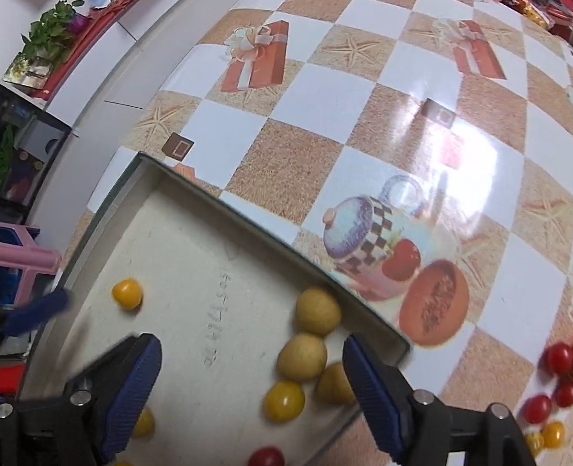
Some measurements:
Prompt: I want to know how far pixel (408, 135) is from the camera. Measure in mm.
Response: Close to 186 mm.

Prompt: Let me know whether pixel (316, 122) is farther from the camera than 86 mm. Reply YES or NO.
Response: YES.

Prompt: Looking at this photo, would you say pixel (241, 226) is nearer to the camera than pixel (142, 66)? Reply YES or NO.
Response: YES.

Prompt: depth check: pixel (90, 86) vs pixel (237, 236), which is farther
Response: Pixel (90, 86) is further.

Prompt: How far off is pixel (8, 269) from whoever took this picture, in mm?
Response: Roughly 836 mm from the viewpoint.

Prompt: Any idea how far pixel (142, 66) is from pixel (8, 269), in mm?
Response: ~1143 mm

